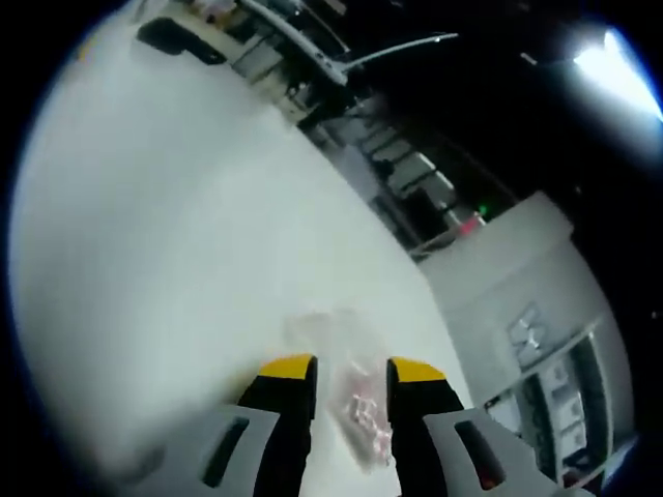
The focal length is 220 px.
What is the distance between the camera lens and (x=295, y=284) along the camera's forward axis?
15.4 centimetres

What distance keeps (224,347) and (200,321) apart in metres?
0.016

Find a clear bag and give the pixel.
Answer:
[347,388]

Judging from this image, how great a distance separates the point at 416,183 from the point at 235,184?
12.903ft

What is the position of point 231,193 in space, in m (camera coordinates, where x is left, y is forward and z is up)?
(0.083, 0.137, 0.047)

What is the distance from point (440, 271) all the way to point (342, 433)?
2.516 meters

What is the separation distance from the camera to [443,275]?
2336 millimetres

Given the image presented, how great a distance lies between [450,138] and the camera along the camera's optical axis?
130.99 inches

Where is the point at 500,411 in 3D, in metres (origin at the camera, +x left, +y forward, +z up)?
(-1.380, 1.237, -1.373)

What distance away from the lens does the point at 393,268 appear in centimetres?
45.7

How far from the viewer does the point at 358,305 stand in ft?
0.737

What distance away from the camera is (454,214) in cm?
299.5

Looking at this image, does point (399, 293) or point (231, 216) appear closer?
point (231, 216)

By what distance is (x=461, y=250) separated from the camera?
7.622 ft

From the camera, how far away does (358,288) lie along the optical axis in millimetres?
246

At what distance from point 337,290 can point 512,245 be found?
2.595 meters

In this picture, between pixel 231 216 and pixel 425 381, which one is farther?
pixel 231 216

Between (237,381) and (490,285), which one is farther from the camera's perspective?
(490,285)
